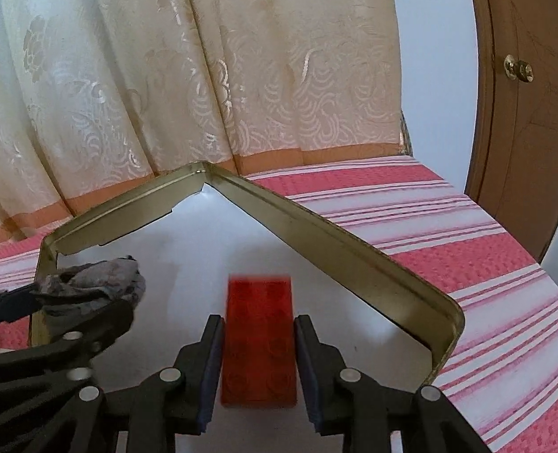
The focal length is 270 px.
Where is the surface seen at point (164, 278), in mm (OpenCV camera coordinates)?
(-93, 42, 206)

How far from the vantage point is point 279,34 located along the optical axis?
0.847 feet

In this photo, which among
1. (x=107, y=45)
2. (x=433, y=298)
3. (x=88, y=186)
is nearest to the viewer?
(x=433, y=298)

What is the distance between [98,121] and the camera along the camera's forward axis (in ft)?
0.873

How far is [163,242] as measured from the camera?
24.5cm

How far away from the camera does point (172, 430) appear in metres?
0.055

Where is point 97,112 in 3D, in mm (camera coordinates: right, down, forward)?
(-215, -146, 260)

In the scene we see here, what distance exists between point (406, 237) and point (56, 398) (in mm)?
266

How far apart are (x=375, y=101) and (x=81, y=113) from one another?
382 millimetres

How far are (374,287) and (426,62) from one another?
1.476 ft

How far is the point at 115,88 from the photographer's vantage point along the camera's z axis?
256mm

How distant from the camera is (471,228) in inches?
9.34

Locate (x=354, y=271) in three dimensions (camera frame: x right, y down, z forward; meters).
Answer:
(0.049, 0.028, 0.171)

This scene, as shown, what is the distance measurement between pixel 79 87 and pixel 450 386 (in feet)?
1.447

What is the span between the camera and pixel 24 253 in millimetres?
279

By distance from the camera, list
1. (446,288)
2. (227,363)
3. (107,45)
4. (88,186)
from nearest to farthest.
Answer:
(227,363) < (446,288) < (107,45) < (88,186)

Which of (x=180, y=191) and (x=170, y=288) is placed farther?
(x=180, y=191)

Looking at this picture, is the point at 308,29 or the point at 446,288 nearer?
the point at 446,288

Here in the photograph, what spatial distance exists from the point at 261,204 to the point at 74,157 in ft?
0.903

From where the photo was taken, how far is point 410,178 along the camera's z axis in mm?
334

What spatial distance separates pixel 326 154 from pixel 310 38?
165mm

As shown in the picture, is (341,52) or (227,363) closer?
(227,363)

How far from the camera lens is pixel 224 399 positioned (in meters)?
0.089
